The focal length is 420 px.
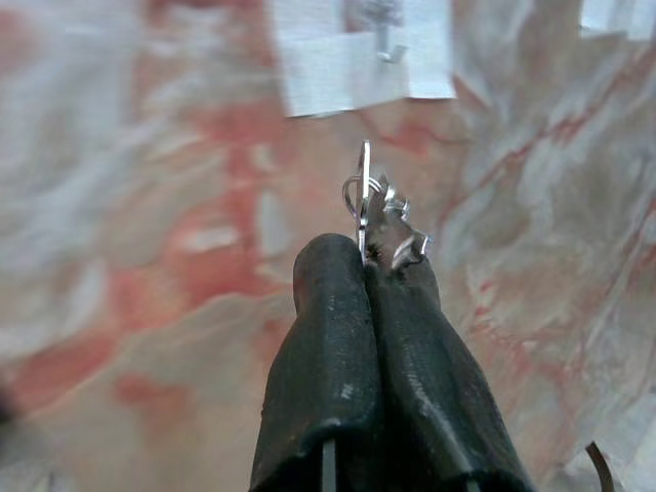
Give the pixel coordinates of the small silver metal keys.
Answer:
(378, 209)

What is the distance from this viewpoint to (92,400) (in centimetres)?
19.4

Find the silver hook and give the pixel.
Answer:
(382, 28)

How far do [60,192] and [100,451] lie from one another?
5.28 inches

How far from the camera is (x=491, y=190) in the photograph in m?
0.286

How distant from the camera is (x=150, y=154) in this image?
16.6cm

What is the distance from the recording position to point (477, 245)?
0.987 feet

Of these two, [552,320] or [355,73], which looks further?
[552,320]

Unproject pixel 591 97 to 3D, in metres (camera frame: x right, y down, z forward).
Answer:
(0.193, -0.112, 0.308)

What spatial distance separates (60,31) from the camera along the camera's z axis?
0.138m

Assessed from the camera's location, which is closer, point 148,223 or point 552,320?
point 148,223

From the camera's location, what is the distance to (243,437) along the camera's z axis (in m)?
0.253

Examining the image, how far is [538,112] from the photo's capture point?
280 mm

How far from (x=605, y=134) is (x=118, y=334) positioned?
37.6 centimetres

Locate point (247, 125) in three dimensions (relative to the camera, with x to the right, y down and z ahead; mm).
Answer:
(-37, -53, 182)

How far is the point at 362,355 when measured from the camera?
61mm

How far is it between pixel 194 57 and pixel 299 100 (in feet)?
0.160

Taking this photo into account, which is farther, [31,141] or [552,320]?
[552,320]

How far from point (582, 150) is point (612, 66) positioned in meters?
0.062
